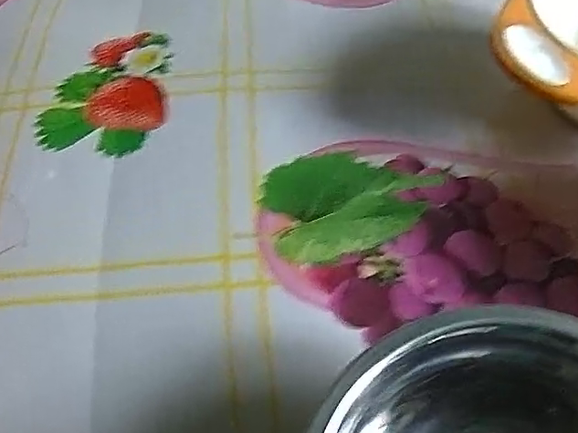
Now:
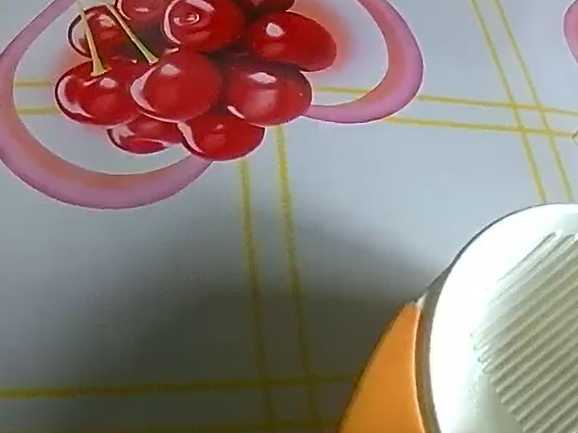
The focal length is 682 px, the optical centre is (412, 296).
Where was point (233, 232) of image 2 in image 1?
[419, 18]
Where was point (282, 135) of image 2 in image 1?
out of view
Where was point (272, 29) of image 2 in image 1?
out of view
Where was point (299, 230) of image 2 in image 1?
[455, 19]
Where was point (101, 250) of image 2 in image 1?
[347, 22]
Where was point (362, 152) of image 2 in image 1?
out of view
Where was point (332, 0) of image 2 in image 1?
out of view
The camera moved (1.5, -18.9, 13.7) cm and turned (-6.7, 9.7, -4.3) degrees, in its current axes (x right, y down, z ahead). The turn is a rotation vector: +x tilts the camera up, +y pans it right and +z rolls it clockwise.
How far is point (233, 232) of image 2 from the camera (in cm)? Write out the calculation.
Match in image 1: (419, 18)
Lens distortion: too large to triangulate
Depth ≈ 21.9 cm
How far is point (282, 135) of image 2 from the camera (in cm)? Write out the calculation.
Match in image 1: out of view, so can't triangulate
Depth ≈ 24.2 cm
